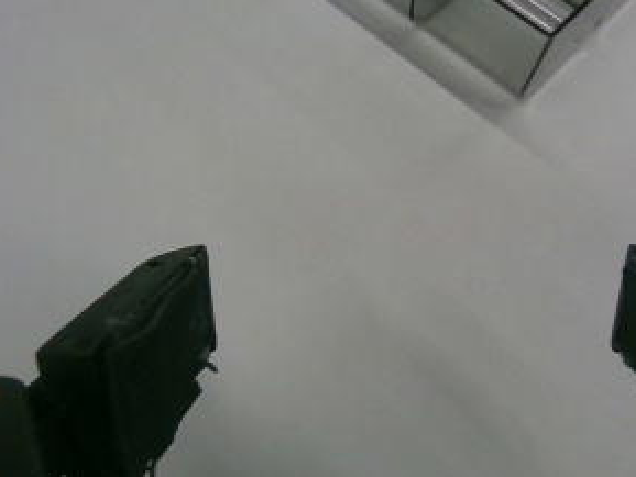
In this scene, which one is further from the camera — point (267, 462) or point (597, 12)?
point (597, 12)

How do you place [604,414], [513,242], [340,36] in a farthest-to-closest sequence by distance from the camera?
1. [340,36]
2. [513,242]
3. [604,414]

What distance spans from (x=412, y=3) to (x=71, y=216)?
6.43 inches

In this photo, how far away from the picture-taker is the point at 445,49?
21.4 cm

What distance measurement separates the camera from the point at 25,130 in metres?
0.212

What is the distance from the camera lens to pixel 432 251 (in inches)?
7.10

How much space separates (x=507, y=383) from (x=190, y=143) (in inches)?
6.11

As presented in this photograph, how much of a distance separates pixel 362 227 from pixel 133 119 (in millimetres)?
108

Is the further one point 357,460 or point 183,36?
point 183,36

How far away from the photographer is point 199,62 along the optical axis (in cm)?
22.0

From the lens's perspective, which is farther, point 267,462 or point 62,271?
point 62,271

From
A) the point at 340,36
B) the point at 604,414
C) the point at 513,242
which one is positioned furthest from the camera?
the point at 340,36

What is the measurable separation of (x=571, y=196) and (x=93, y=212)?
0.190 meters

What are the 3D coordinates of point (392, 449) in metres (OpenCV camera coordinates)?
(0.025, 0.071, 0.158)

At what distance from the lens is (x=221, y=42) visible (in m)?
0.223

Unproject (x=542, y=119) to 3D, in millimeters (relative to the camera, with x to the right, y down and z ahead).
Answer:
(97, -52, 198)

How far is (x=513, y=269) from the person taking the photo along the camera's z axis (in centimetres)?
17.6

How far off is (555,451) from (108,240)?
0.179m

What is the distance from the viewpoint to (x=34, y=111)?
21.5 centimetres

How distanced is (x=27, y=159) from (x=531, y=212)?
0.204 meters

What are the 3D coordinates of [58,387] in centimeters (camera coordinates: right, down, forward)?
(-3.3, 1.9, 6.6)

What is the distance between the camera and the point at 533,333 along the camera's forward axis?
0.547ft

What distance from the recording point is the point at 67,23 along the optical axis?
23.2cm
